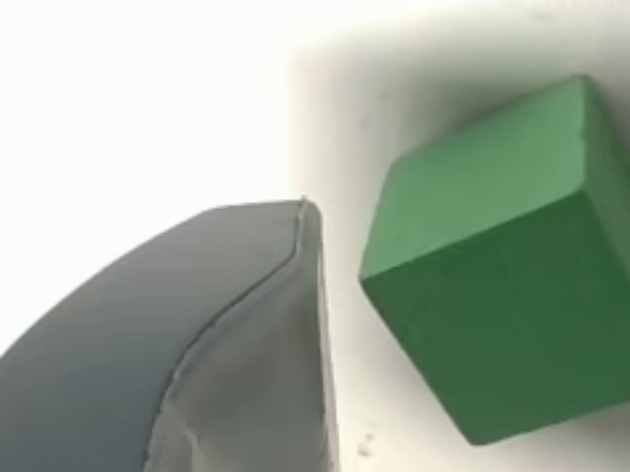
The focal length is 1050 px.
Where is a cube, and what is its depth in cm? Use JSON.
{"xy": [513, 265], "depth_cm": 16.1}
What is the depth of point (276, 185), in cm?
20.9
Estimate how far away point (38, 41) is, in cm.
20.1
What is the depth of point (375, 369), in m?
0.23
